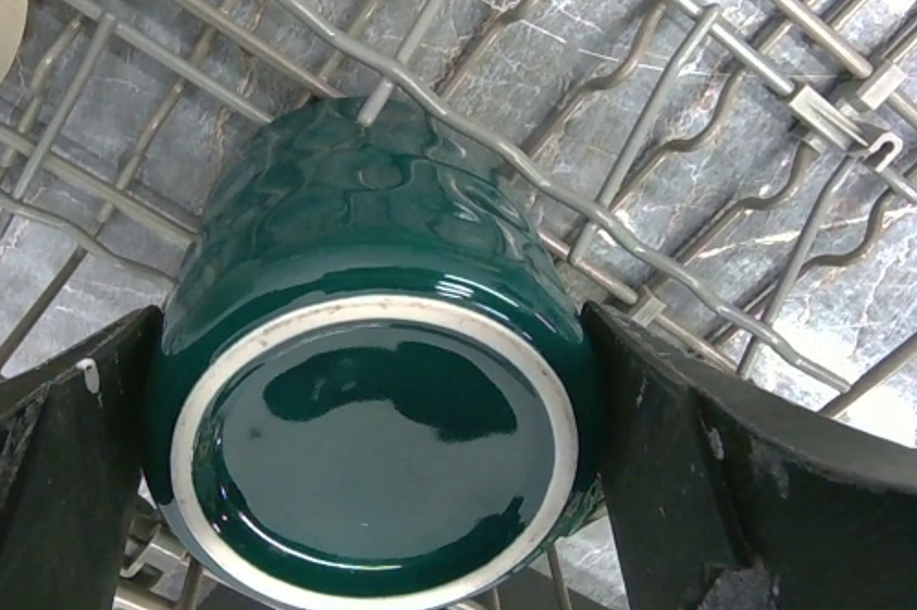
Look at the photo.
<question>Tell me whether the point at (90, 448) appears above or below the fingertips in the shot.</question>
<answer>below</answer>
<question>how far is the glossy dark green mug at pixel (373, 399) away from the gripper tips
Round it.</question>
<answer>3 cm</answer>
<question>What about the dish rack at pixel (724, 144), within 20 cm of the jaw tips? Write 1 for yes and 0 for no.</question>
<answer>1</answer>
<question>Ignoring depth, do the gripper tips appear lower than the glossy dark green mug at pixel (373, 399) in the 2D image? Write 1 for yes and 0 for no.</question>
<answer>0</answer>
